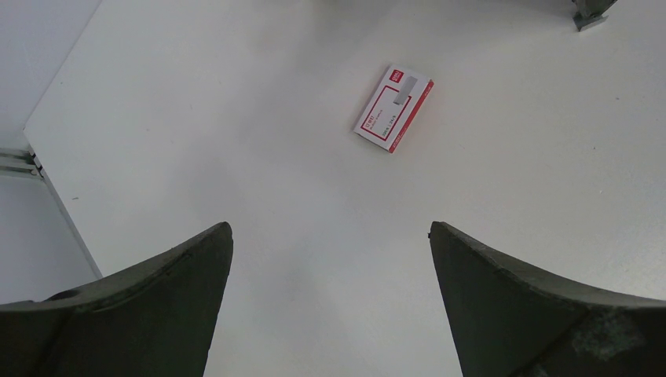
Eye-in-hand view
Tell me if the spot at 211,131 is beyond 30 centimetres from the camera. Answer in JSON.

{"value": true}

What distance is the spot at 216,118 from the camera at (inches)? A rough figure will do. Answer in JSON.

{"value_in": 15}

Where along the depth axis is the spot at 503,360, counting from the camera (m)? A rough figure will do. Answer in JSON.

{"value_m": 0.09}

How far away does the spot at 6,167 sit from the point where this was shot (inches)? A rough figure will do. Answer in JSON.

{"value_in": 20}

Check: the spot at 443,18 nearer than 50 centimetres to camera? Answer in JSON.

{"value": true}

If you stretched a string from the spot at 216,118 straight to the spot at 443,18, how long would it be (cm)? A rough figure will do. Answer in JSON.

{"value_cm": 25}

